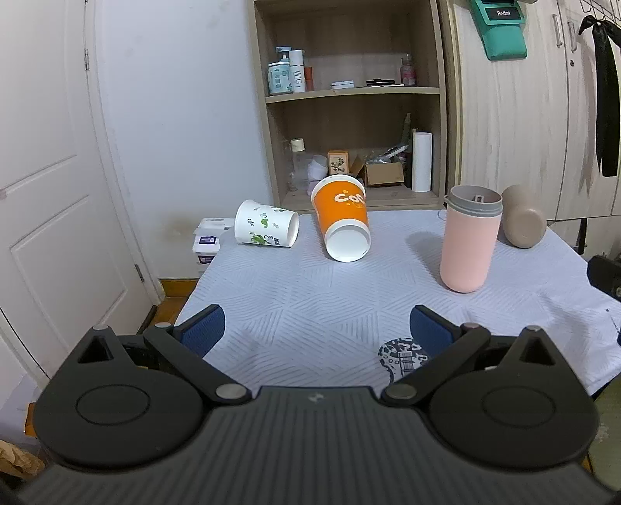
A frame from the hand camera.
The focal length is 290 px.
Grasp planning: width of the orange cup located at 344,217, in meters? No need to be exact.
0.07 m
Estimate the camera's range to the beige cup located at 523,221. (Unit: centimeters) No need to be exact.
34 cm
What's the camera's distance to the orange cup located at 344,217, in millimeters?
367 mm
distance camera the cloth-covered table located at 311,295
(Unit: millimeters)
328 mm
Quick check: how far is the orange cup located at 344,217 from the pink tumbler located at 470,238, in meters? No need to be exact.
0.16 m
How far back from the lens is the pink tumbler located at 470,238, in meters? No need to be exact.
0.26 m
